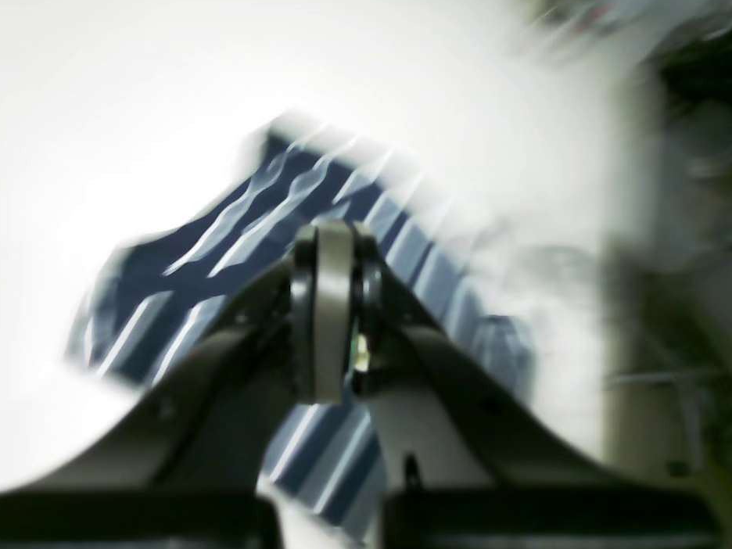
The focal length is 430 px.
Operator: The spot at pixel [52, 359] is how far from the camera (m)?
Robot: approximately 0.232 metres
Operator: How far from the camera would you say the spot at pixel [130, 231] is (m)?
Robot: approximately 0.285 metres
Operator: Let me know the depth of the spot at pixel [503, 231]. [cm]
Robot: approximately 45.0 centimetres
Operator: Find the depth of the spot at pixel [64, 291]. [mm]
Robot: approximately 250 millimetres
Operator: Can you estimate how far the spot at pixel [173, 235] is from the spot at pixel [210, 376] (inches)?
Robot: approximately 10.2 inches
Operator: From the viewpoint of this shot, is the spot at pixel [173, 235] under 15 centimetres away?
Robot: no
